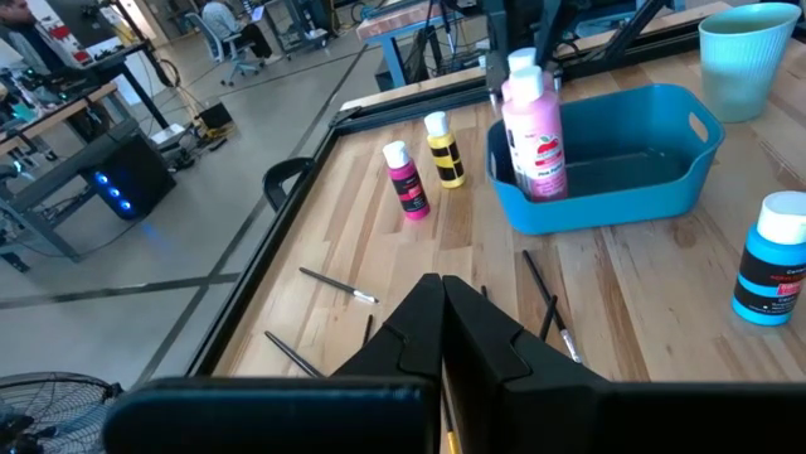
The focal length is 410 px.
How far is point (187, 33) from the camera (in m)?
5.59
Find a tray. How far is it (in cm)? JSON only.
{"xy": [639, 157], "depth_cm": 46.7}
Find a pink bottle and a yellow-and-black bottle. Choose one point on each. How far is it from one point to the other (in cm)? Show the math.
Pink bottle: pixel (404, 175), depth ≈ 48.4 cm
Yellow-and-black bottle: pixel (441, 136), depth ≈ 50.6 cm
Gap in the image plane ≈ 6.9 cm
Depth gap = 50.6 − 48.4 = 2.2 cm
Straight-line distance = √(gap in the image plane² + depth gap²) = √(6.9² + 2.2²) = 7.2 cm
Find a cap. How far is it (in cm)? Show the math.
Position in the image: (782, 218)
Edge pixels: (781, 192), (781, 244)
Apparent span = 244 − 192 = 52 px
Actual span ≈ 3.2 cm
Distance = focal length × actual span ÷ apparent span = 410 × 3.2 ÷ 52 = 25.2 cm
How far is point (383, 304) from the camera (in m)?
0.43
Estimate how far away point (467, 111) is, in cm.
72.1
